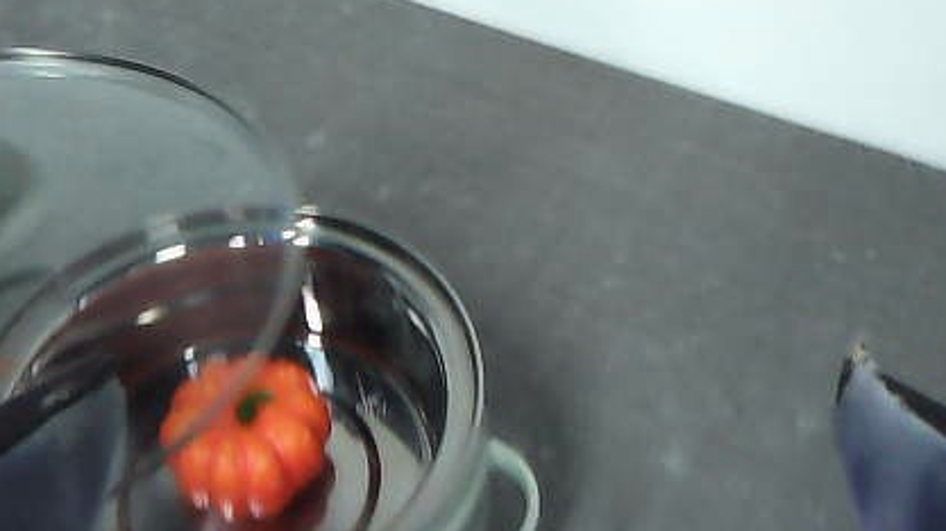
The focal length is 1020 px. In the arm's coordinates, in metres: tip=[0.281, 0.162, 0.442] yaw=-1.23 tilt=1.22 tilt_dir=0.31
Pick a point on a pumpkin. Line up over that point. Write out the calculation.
Pumpkin: at (250, 432)
Going straight down, the gripper lands: below the image
Gap right in the image ≈ -0.087 m
Gap up in the image ≈ 0.207 m
Image right, in the arm's axes = (cos(yaw), sin(yaw)) = (cos(-1.23), sin(-1.23)) = (0.334, -0.942)
Image up, in the arm's axes = (-sin(yaw), cos(yaw)) = (0.942, 0.334)
Move = gap right × image right + gap up × image up = -0.087 × (0.334, -0.942) + 0.207 × (0.942, 0.334) = (0.166, 0.151) m
Goal = tip + move = (0.281, 0.162) + (0.166, 0.151) = (0.447, 0.313) m
Distance to move = √(0.166² + 0.151²) = 0.224 m
Already lined up (within 0.02 m)? 0.224 ≥ 0.02, so no
